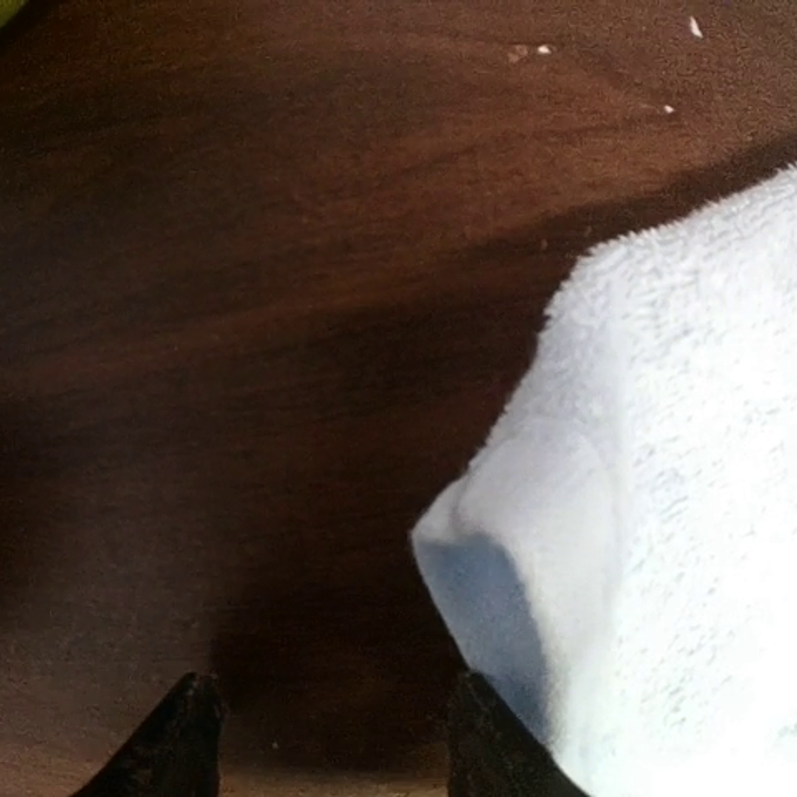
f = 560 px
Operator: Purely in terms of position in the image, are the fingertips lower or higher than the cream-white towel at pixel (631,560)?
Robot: Lower.
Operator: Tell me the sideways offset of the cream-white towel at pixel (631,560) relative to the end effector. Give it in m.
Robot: Right: 0.052 meters.
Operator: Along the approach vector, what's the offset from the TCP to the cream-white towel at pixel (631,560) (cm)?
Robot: About 0.5 centimeters.
